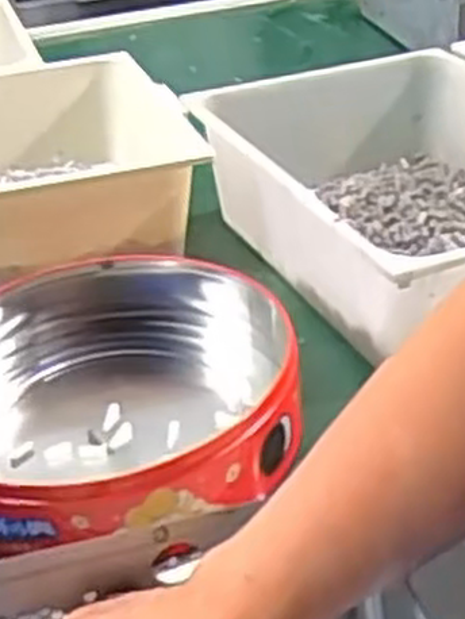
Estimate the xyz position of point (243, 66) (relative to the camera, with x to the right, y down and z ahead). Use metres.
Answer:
(0.015, -0.323, 1.312)

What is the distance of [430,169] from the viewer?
947mm

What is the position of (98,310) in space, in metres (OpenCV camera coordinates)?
(-0.107, -0.001, 0.820)

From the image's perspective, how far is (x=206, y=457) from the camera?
0.579m

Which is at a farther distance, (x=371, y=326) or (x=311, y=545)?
(x=371, y=326)

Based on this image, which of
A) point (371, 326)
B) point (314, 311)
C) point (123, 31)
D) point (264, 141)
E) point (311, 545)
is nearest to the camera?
point (311, 545)

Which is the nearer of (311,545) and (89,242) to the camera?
(311,545)

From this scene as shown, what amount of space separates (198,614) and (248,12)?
121.6 cm

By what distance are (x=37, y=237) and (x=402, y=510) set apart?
0.487m

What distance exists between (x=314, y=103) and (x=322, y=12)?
0.570 metres

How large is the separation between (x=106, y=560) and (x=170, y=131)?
68.1 cm

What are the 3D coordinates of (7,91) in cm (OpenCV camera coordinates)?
(-22.4, -21.7, 99.4)

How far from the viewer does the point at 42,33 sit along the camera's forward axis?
1.421 m

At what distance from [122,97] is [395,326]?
47.1 cm

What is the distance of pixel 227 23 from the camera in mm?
1437

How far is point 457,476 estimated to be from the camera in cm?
35.7

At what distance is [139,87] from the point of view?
3.317 feet

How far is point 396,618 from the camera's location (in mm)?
421

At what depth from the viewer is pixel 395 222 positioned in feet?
2.832

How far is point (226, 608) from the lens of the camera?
387 mm

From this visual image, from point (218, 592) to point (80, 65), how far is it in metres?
0.704

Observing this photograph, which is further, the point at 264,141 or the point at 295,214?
the point at 264,141

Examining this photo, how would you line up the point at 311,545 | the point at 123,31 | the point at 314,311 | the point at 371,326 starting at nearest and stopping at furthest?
the point at 311,545 → the point at 371,326 → the point at 314,311 → the point at 123,31
